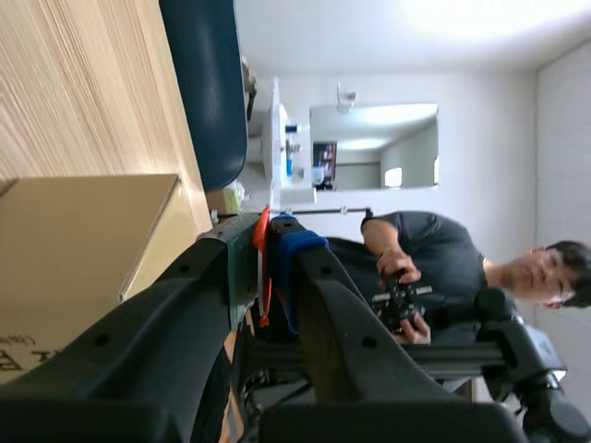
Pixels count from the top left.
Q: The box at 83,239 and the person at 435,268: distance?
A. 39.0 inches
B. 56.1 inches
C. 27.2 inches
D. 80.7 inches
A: A
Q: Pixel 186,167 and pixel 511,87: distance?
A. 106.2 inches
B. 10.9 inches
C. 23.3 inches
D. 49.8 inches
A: A
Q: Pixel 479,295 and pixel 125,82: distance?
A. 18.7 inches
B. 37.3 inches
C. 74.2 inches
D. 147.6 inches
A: B
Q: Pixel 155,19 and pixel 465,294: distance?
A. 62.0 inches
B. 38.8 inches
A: B
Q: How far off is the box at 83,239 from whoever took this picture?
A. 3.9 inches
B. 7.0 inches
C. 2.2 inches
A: B
